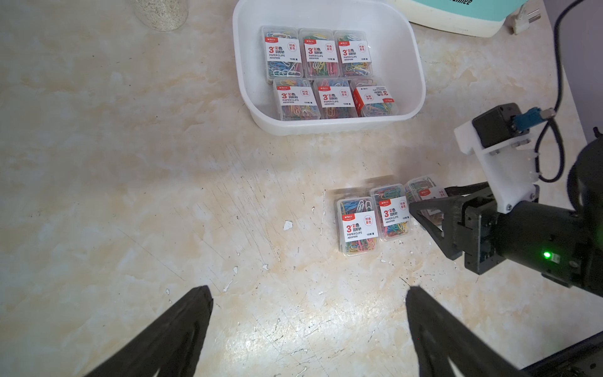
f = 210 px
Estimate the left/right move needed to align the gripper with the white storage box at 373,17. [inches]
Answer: Right by 4.0 inches
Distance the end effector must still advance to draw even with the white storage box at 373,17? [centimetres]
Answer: 30.9 centimetres
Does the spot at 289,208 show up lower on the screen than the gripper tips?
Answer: No
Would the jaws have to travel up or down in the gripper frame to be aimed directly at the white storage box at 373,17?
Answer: Up
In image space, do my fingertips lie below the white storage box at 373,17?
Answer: Yes
